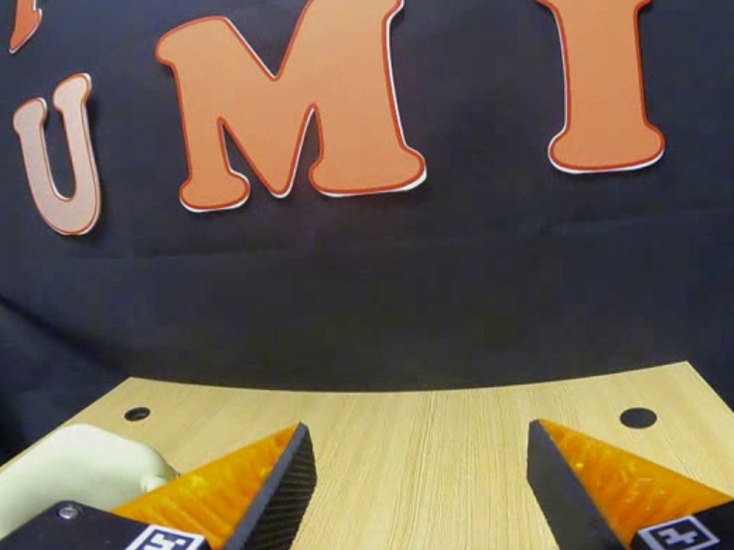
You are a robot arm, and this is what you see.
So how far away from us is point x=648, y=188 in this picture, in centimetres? Maybe 50.0 cm.
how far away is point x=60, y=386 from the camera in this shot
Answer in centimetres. I'd say 81.7 cm.
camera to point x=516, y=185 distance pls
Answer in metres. It's roughly 0.534 m from the lens.
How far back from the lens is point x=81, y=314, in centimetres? Depth: 77.9 cm.
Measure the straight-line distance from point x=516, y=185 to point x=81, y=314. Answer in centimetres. Just about 82.9 cm.
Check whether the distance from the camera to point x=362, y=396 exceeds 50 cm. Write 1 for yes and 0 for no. 1
